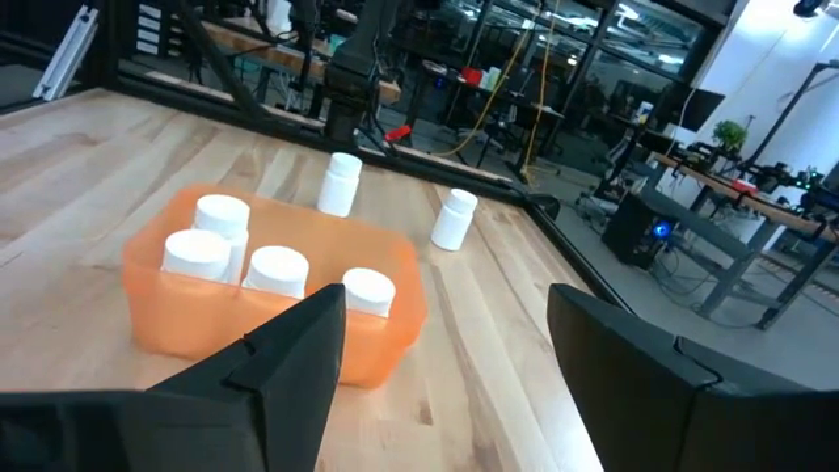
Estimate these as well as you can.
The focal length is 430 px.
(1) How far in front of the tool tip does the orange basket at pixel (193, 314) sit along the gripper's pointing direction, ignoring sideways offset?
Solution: ~4.6 in
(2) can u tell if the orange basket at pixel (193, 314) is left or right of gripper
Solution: left
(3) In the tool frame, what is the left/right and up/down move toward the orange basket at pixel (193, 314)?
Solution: 5.4 in to the left and 2.8 in down
